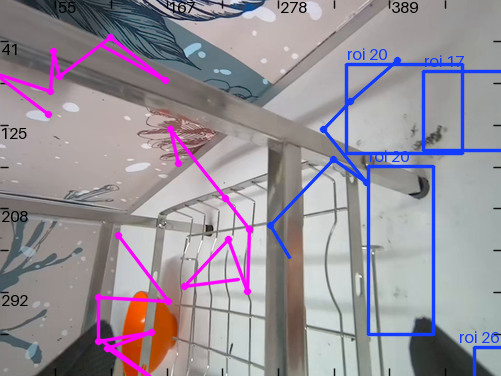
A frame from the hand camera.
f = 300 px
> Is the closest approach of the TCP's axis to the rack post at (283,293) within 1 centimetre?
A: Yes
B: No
B
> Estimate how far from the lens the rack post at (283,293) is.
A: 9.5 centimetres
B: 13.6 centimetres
B
